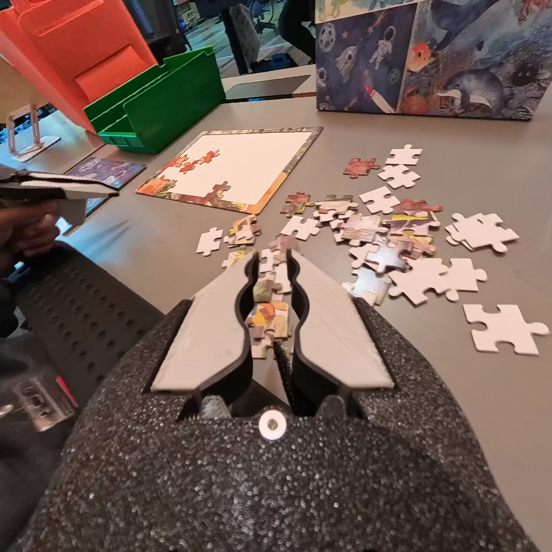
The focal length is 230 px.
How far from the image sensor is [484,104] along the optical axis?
0.28 meters

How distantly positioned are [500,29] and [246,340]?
0.40m

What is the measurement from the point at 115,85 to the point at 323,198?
2.508 ft

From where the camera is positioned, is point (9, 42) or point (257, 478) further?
point (9, 42)

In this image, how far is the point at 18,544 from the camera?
13.3cm

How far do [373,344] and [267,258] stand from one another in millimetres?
191

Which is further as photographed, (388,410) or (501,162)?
(501,162)

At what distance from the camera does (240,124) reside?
0.50 m

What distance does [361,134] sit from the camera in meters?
0.35

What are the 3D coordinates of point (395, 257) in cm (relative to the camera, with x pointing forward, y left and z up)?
(21.2, -10.9, 1.7)

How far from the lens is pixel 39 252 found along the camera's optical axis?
0.35 metres

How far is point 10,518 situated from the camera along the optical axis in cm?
14.7

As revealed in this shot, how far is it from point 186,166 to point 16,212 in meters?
0.26

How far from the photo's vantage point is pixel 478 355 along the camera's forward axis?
154 mm

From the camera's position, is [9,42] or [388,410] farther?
[9,42]

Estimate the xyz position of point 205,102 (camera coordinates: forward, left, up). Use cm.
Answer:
(58.2, 17.5, 43.4)

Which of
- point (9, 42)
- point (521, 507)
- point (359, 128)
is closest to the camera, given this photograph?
point (521, 507)

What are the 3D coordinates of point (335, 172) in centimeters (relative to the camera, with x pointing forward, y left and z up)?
(31.2, -8.0, 13.8)

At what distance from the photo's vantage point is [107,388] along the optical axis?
0.06 meters

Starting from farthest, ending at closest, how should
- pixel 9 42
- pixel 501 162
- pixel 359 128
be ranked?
pixel 9 42 > pixel 359 128 > pixel 501 162

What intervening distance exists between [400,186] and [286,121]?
293 mm

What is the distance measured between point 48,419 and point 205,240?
22.5cm

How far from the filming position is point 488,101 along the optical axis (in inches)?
10.81
